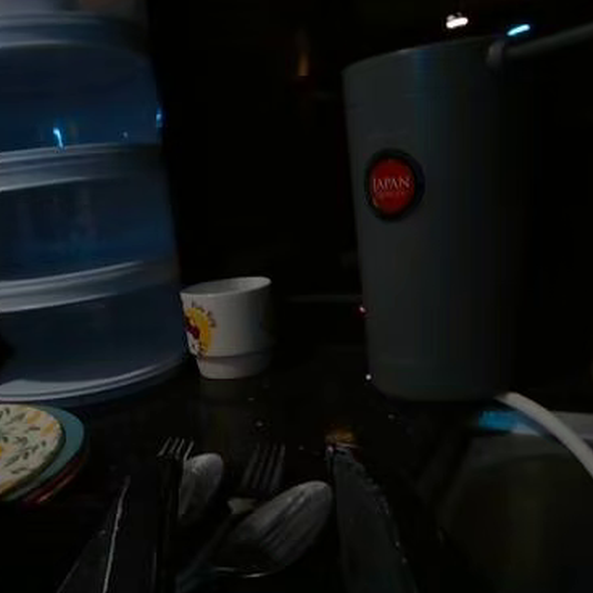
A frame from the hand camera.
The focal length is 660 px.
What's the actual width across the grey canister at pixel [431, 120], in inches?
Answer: 4.3
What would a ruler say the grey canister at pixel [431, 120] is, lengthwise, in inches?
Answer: 9.4
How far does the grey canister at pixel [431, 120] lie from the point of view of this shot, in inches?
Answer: 16.7
